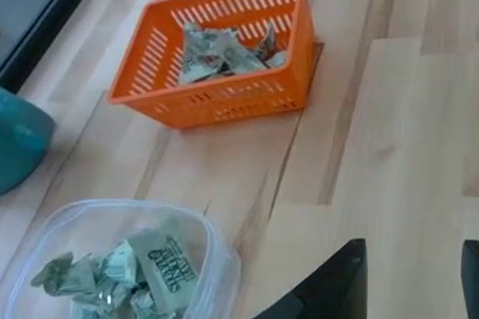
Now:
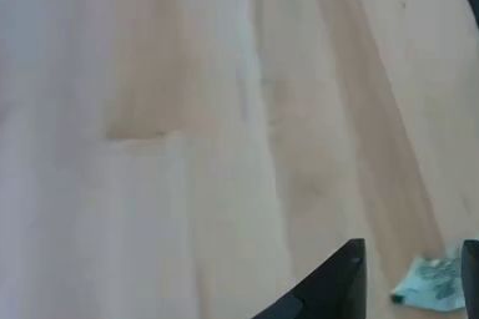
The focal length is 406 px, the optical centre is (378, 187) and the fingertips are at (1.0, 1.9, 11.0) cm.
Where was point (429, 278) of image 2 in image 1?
out of view
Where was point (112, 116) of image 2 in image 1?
[471, 174]
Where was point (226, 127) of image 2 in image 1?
out of view
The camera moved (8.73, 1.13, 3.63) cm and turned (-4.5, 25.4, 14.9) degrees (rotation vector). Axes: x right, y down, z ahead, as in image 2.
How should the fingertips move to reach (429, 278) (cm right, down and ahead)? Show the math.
Same point in image 1: out of view, so can't triangulate
Depth ~ 19.5 cm
Right of the camera = (x - centre x) * depth / focal length = (429 - 378) * 19.5 / 406 = 2.4 cm
Down from the camera = (y - centre y) * depth / focal length = (278 - 187) * 19.5 / 406 = 4.4 cm
Offset = (right, down, depth) - fingertips = (2.4, 4.4, 19.5) - (1.0, 1.9, 11.0) = (1.4, 2.5, 8.5) cm
Between the fingers? no
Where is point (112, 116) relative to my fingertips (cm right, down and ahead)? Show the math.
Same point in image 1: (471, 174)
Lens distortion: small
Corrected for the turn = (471, 174) rotated by (4.5, -25.4, -14.9) degrees = (279, 142)
Disparity in x = 279 - 112 = 167 px
Pixels from centre = 279 - 378 = -99 px
Depth = (focal length * move right - pixels from centre * move ahead) / disparity = (406 * 8.73 - (-99) * 3.63) / 167 = (3544.38 - (-359.37)) / 167 = 3903.75 / 167 = 23.4 cm
Right of the camera ~ -15.5 cm
Down from the camera ~ -4.1 cm
Offset = (right, down, depth) - fingertips = (-15.5, -4.1, 23.4) - (1.0, 1.9, 11.0) = (-16.5, -6.0, 12.4) cm
Between the fingers? no
